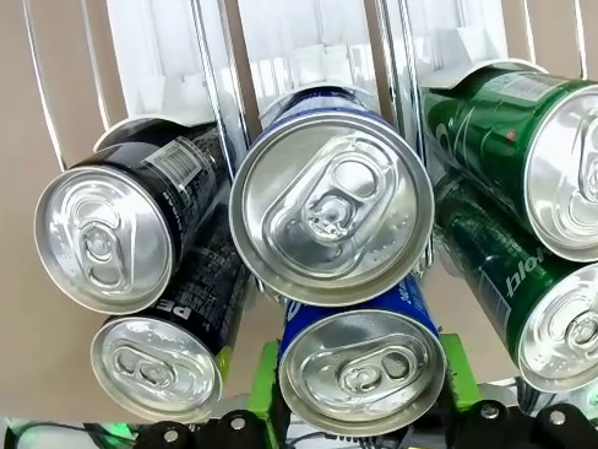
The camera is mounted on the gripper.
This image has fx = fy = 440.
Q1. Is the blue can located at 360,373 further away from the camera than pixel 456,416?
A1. Yes.

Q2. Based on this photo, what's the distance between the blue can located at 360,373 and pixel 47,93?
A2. 0.242 meters.

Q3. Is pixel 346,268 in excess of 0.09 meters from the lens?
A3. Yes.

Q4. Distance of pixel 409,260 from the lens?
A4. 0.110 meters.

